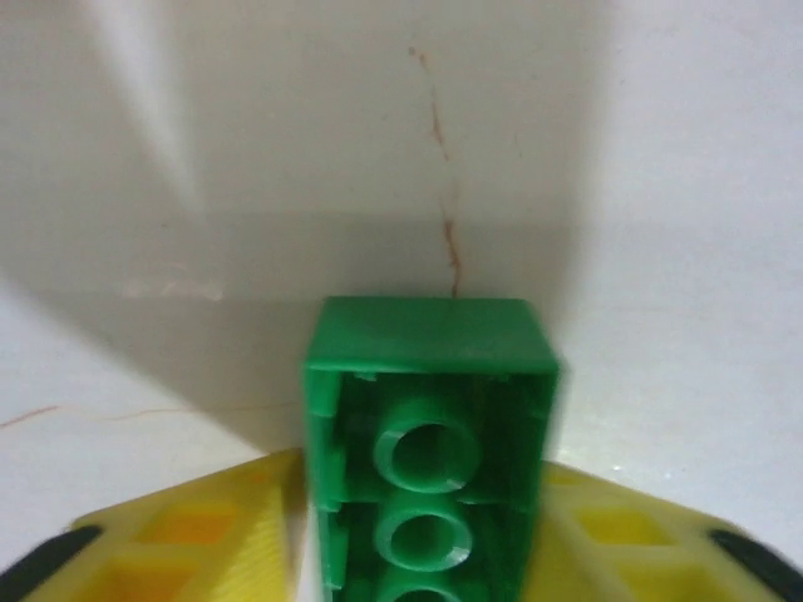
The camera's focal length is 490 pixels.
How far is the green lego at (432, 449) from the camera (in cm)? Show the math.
Physical size ≈ 3.2 cm
Edge pixels: (309, 449), (542, 449)
Size in pixels = 542 - 309 = 233 px
Depth = focal length × physical size / size in pixels = 490 × 3.2 / 233 = 6.7 cm
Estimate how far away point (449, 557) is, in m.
0.077
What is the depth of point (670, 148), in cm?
7.0
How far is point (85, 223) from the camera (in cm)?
7.5
